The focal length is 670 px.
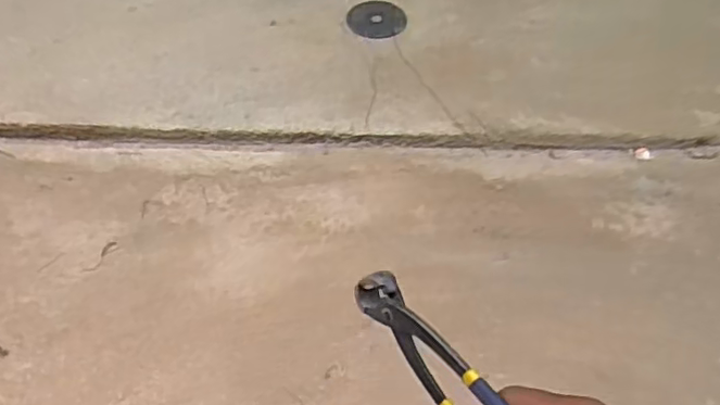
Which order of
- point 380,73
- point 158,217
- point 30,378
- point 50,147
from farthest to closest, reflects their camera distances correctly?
point 380,73, point 50,147, point 158,217, point 30,378

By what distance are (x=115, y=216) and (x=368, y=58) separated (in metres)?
0.435

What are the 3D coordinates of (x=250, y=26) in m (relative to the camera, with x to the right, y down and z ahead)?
(-0.175, -0.273, 1.056)

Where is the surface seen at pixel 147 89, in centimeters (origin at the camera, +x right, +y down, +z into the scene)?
(-31.3, -16.5, 96.5)

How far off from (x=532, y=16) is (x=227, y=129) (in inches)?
20.45

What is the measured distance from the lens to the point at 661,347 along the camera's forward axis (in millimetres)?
727

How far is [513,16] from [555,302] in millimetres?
523

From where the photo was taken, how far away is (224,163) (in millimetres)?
875

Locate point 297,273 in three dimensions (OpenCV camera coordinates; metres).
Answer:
(-0.074, 0.082, 0.761)

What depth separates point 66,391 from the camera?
2.111 feet

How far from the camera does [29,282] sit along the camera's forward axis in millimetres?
729

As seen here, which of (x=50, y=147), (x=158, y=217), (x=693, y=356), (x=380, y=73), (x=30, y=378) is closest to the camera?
(x=30, y=378)

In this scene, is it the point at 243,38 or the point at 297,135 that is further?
the point at 243,38

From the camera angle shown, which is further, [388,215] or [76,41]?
[76,41]

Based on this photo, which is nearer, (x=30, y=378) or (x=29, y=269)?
(x=30, y=378)

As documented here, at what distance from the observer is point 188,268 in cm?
75.5

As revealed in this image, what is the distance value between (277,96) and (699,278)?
1.885 feet

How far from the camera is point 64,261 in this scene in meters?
0.754

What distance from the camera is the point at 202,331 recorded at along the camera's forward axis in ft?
2.302

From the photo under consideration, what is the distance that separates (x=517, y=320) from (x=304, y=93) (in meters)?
0.433

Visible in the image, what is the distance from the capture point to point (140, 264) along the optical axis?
757 mm

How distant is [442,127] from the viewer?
93.2cm

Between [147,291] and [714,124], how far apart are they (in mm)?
762
